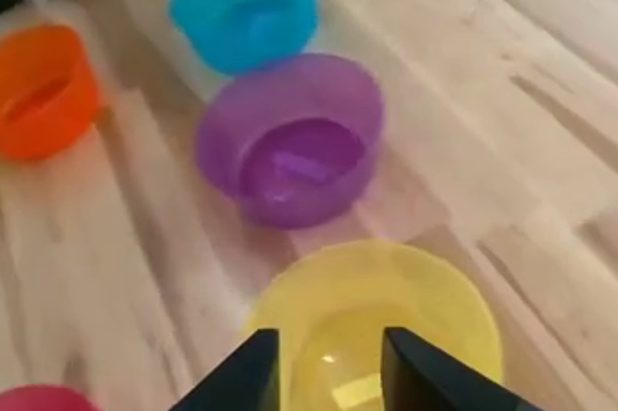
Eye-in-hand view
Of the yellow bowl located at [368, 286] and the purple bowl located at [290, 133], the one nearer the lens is the yellow bowl.
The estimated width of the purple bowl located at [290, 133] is 12.0 cm.
